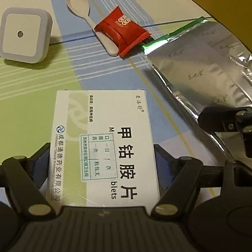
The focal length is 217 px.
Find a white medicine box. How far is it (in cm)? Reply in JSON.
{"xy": [102, 142], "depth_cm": 14.2}
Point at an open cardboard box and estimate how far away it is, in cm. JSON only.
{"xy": [250, 5], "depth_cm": 26.3}
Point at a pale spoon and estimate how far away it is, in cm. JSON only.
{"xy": [78, 1], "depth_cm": 32.8}
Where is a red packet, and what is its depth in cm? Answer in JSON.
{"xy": [123, 29], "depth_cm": 26.3}
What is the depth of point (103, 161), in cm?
13.4
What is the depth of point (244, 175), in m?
0.075
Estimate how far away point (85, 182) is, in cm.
12.6
